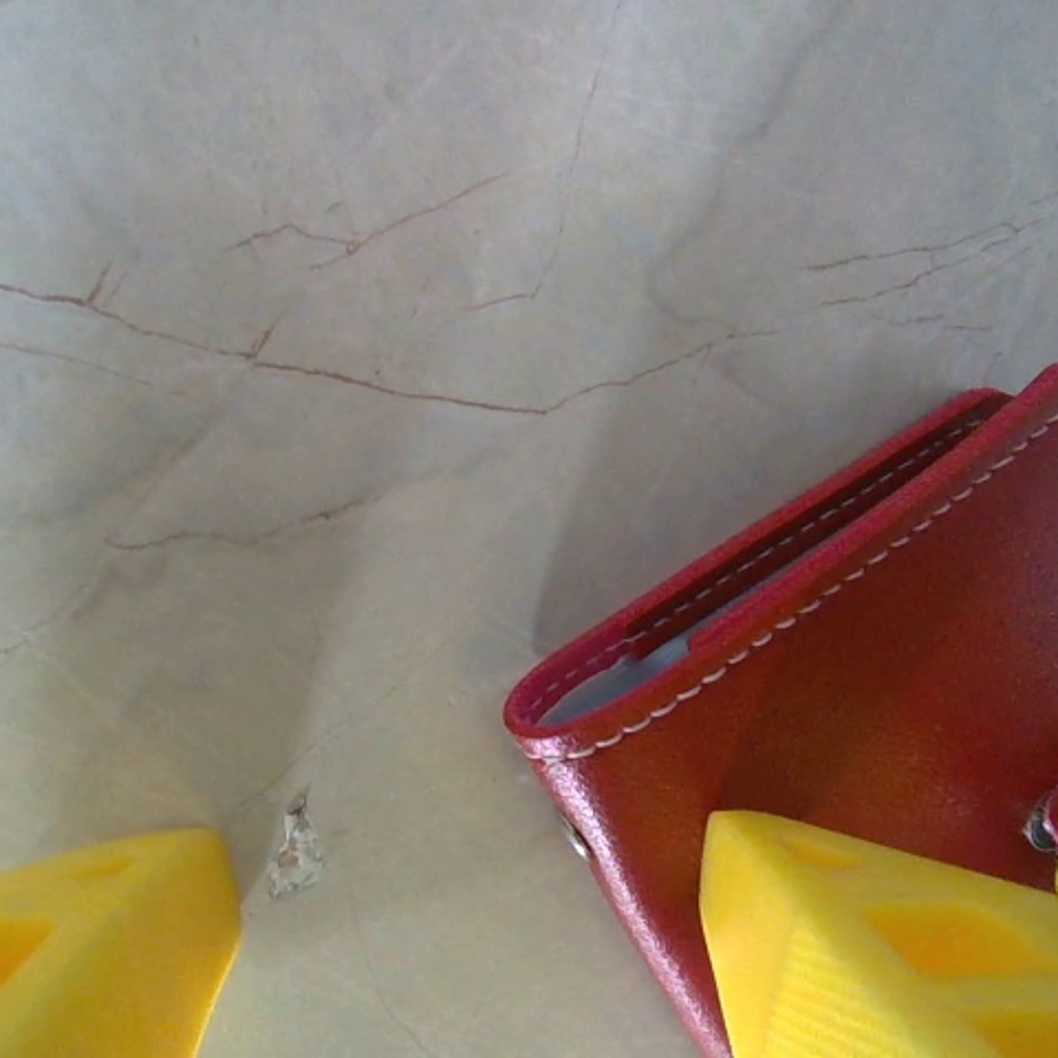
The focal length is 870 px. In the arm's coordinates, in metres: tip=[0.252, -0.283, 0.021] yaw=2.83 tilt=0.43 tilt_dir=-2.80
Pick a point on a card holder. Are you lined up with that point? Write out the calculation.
Card holder: pixel (918, 666)
Spot straight below the gripper: (436, 830)
Gap right in the image: about 0.050 m
Gap up in the image: about 0.019 m
Image right, in the arm's axes = (cos(yaw), sin(yaw)) = (cos(2.83), sin(2.83)) = (-0.952, 0.307)
Image up, in the arm's axes = (-sin(yaw), cos(yaw)) = (-0.307, -0.952)
Move = gap right * image right + gap up * image up = 0.050 * (-0.952, 0.307) + 0.019 * (-0.307, -0.952) = (-0.053, -0.003) m
New position = tip + move = (0.252, -0.283) + (-0.053, -0.003) = (0.199, -0.286) m
Distance to move = sqrt((-0.053)^2 + (-0.003)^2) = 0.053 m
Lined up (within 0.02 m)? 0.053 >= 0.02, so no
